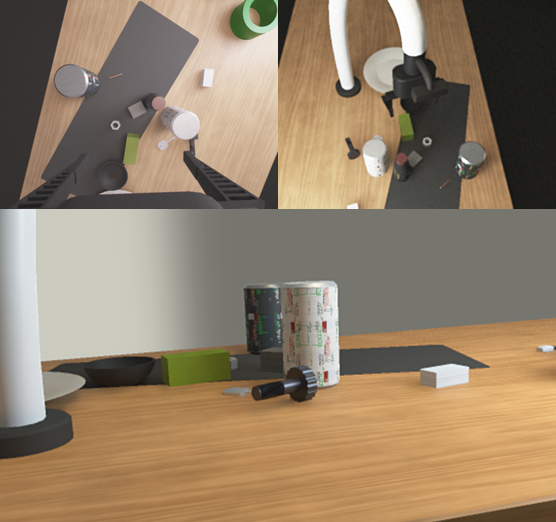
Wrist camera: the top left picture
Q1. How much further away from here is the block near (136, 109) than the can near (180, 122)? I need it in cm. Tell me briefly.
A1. Around 8.9 cm deeper.

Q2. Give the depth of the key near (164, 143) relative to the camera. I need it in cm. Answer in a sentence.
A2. I'd estimate 41.8 cm.

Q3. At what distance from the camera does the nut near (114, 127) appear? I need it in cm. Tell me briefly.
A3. Somewhere near 40.4 cm.

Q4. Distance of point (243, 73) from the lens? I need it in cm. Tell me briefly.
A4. Approximately 40.9 cm.

